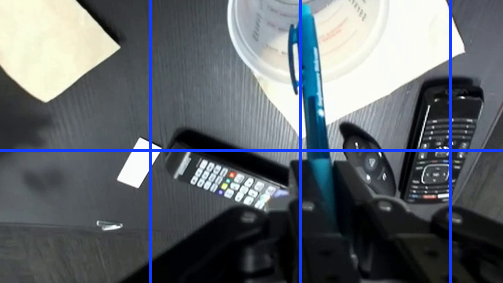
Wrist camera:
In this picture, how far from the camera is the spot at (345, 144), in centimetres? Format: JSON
{"result_cm": 41.5}
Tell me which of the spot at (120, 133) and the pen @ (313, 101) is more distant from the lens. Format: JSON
{"result": "spot at (120, 133)"}
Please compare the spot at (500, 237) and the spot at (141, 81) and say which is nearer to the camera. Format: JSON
{"result": "spot at (500, 237)"}
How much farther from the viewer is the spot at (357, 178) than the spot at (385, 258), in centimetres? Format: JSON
{"result_cm": 4.1}
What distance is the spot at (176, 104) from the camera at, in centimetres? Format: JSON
{"result_cm": 40.2}
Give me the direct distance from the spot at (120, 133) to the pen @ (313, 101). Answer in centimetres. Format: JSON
{"result_cm": 29.3}
